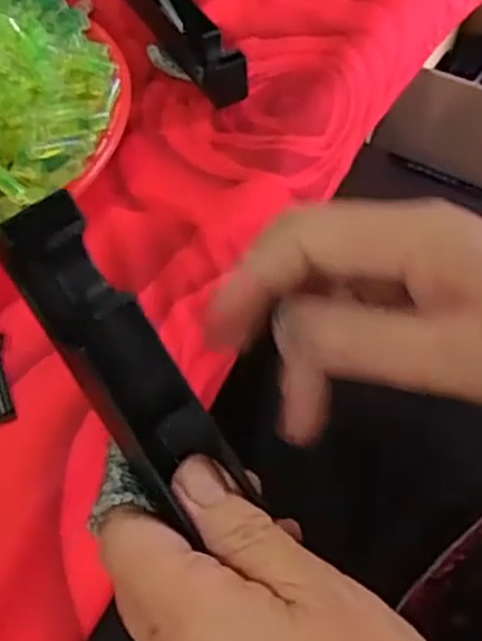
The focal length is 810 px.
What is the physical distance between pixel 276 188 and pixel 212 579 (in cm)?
29.9

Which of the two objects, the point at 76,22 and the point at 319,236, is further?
the point at 76,22

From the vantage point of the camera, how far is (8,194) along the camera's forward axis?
43.4 cm

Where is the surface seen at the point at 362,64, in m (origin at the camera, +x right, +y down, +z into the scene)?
(0.080, -0.169, 0.532)

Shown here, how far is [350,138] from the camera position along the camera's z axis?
0.53 meters

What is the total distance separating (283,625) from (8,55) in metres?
0.38

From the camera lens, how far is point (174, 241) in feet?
1.47

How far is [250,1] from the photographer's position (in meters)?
0.57

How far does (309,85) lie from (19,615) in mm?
351

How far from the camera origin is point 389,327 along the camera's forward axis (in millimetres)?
260

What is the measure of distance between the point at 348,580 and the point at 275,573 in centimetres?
2.2

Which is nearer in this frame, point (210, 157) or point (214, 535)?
point (214, 535)

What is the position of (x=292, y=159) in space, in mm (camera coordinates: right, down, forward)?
(31, -98, 491)

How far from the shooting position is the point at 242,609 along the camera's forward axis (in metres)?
0.21

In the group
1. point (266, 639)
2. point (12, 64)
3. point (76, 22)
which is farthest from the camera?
point (76, 22)

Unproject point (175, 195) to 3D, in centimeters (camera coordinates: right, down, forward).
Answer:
(-3.8, -7.2, 46.4)

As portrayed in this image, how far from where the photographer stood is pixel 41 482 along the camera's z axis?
36.9cm

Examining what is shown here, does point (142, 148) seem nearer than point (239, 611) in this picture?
No

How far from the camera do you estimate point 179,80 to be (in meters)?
0.52

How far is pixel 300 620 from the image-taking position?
21.2 centimetres

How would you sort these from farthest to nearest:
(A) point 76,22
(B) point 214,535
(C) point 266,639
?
(A) point 76,22
(B) point 214,535
(C) point 266,639

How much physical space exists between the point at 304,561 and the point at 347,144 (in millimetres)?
349

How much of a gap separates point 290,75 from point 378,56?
0.221ft
